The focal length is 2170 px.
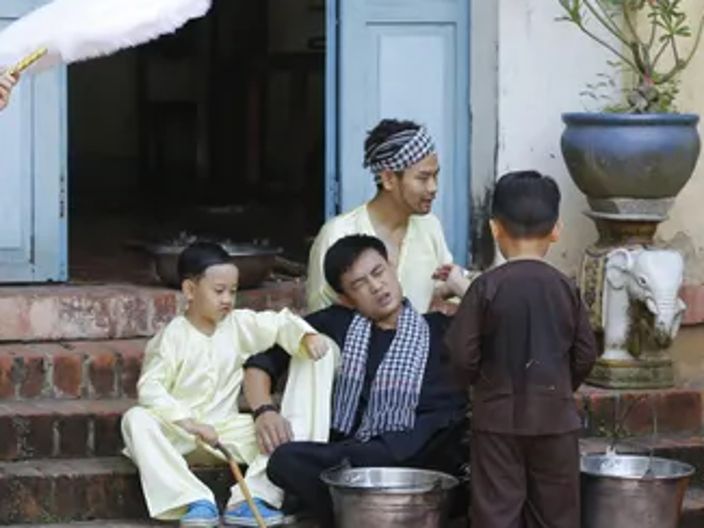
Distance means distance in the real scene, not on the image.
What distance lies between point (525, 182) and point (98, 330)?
2549mm

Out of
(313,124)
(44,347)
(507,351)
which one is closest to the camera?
(507,351)

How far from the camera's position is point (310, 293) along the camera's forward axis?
8.19m

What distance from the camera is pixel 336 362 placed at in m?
7.93

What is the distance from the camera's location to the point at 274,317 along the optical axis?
7900 millimetres

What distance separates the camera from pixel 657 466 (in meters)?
7.88

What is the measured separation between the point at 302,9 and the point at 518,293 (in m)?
9.63

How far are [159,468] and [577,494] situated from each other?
1.54m

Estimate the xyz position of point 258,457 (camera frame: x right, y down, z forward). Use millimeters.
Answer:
(-336, 700, 7817)

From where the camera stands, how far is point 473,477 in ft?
22.8

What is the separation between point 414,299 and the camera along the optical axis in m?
8.18

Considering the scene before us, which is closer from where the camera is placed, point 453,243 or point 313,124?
point 453,243

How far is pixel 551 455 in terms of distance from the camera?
22.6 ft

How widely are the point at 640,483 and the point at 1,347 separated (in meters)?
2.62

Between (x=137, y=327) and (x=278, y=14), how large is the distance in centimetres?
804

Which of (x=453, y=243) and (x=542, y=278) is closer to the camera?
(x=542, y=278)

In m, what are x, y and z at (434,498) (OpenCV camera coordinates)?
(0.28, 0.79, 7.33)

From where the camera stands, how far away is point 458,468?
7753 mm

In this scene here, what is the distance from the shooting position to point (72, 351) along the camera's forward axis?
8.48 metres

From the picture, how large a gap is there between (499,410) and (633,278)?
2.12 meters

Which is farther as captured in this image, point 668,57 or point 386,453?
point 668,57

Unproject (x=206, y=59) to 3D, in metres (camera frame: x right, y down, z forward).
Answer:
(-1.15, -1.62, 17.12)

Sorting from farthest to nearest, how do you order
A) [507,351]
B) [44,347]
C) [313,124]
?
[313,124], [44,347], [507,351]
